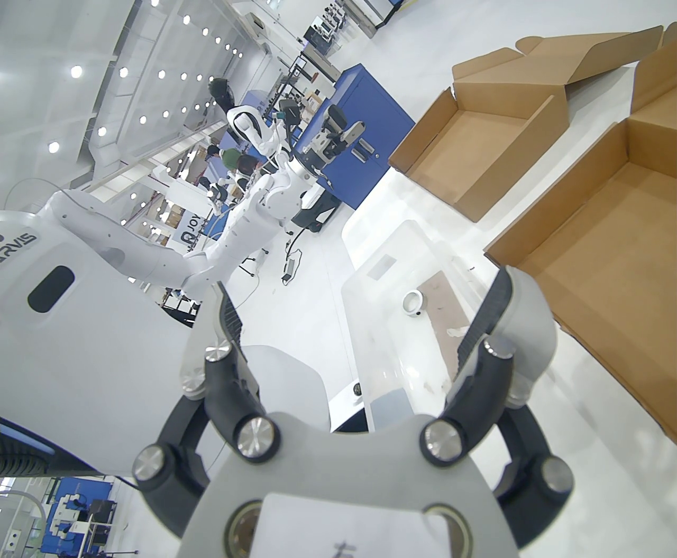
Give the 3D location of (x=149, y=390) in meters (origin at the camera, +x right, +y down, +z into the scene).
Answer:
(-0.259, 0.161, 0.307)

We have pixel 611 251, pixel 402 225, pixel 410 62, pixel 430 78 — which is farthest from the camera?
pixel 410 62

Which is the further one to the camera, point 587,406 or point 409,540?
point 587,406

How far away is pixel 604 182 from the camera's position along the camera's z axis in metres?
0.310

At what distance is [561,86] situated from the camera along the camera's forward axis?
357 millimetres

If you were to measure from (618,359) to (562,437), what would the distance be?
9.7 centimetres

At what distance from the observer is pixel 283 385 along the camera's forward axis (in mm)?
440

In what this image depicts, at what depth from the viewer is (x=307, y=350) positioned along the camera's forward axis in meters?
2.058

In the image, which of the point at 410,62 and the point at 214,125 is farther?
the point at 214,125

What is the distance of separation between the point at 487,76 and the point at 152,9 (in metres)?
6.588

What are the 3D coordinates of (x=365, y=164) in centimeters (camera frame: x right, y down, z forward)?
(10.0, -57.7, 143.1)

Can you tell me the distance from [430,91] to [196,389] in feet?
9.712

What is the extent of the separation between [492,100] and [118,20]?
6.164 m

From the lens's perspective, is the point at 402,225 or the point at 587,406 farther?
the point at 402,225

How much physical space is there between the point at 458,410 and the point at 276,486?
48 millimetres

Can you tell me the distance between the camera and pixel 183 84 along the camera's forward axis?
5453 mm

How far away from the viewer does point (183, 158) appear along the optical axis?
231.48 inches

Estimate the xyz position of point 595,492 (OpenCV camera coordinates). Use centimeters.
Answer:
(22.6, 21.0, 20.9)

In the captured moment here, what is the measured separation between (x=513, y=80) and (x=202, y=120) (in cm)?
779.2

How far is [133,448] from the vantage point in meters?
0.282

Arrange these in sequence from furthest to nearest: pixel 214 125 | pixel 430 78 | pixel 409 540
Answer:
pixel 214 125 > pixel 430 78 > pixel 409 540

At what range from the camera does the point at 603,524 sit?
0.636ft

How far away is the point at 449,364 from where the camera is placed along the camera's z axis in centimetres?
37.2
